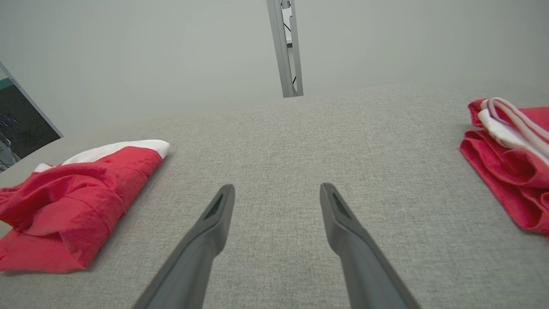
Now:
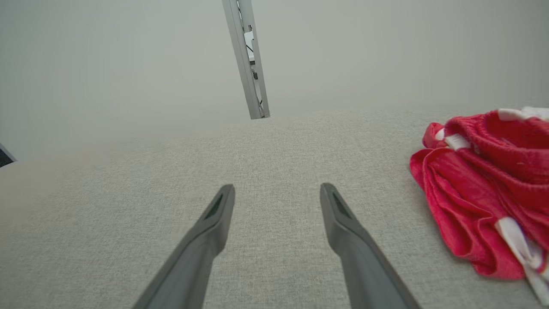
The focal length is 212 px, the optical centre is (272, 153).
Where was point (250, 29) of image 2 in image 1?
[289, 5]
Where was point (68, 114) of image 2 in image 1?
[111, 91]
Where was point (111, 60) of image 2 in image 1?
[151, 38]
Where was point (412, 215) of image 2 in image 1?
[473, 189]
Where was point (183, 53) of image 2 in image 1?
[220, 30]
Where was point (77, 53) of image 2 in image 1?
[120, 30]
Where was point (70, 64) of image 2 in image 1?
[113, 41]
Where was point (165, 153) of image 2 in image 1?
[209, 125]
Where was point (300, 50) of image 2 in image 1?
[340, 26]
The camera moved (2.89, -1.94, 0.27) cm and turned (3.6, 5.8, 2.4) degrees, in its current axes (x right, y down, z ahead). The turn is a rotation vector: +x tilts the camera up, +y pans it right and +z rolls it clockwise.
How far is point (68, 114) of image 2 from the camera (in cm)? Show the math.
In image 1: (111, 91)
Lens distortion: too large to triangulate
Depth by eye ≈ 65.4 cm
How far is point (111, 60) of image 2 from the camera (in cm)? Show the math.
In image 1: (151, 38)
Lens distortion: small
Corrected for the turn = (151, 38) rotated by (-3.6, -5.8, -2.4) degrees = (120, 53)
Disparity in x = 120 - 111 = 9 px, too small to triangulate
Depth by eye ≈ 56.9 cm
